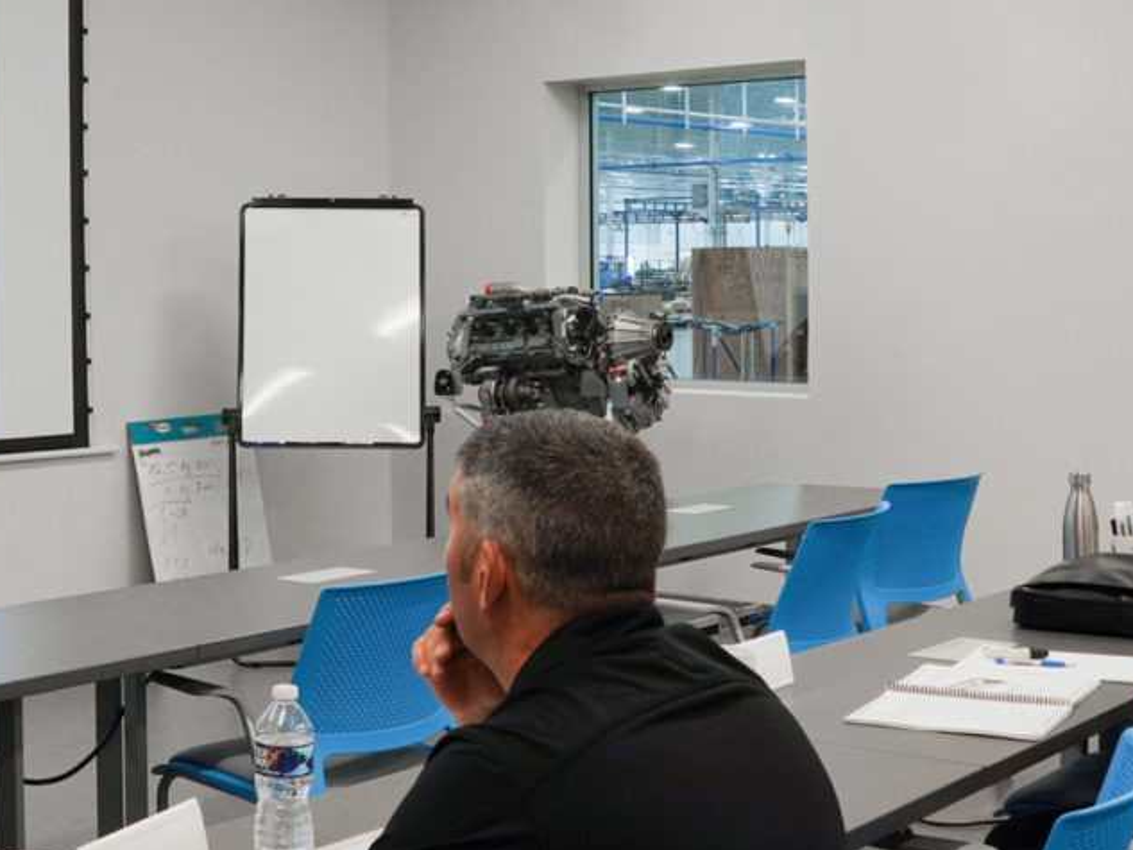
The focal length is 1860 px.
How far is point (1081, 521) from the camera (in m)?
4.33
